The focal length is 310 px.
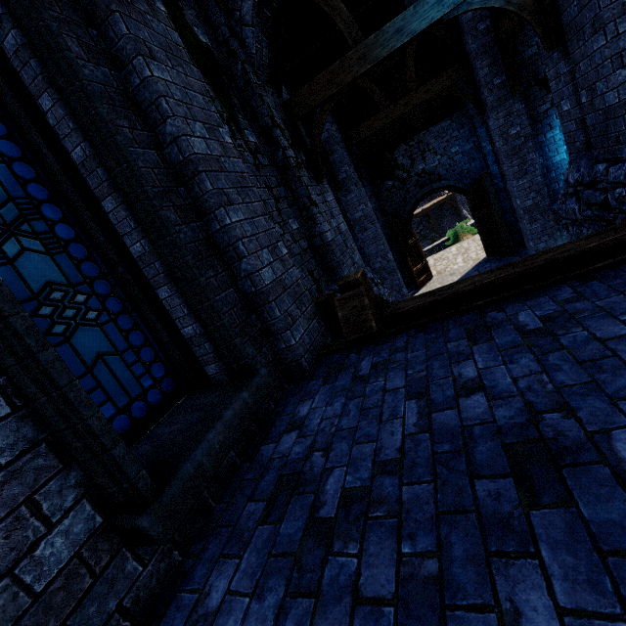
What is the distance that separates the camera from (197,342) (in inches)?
109

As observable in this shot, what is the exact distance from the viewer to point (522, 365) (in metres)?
2.18

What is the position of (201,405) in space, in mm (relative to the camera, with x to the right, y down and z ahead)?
(-924, 769, 2605)

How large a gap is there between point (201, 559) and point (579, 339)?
9.39ft

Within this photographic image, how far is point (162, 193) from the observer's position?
2.95 metres

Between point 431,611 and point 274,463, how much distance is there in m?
1.50

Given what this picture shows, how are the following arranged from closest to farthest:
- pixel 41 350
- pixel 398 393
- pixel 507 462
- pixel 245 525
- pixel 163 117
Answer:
1. pixel 41 350
2. pixel 507 462
3. pixel 245 525
4. pixel 398 393
5. pixel 163 117

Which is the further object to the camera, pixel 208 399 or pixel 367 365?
pixel 367 365

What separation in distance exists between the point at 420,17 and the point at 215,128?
434 cm

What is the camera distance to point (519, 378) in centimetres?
209

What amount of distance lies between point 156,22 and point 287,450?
449 cm

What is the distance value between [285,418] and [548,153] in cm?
1176

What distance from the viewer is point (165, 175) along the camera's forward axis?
3.07 meters

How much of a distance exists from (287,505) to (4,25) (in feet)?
12.4

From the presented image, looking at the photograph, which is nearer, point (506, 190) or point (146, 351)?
point (146, 351)

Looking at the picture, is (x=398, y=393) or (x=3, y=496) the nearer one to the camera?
(x=3, y=496)

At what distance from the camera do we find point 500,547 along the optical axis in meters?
1.28

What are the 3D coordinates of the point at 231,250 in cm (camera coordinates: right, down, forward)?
(-88, -67, 337)

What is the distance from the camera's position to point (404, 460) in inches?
75.2

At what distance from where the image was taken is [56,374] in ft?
4.98

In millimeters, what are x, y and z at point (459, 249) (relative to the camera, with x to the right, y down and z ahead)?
(8110, -3499, 17359)

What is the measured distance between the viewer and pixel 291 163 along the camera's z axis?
5684 millimetres

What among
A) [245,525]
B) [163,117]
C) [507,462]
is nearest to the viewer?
[507,462]
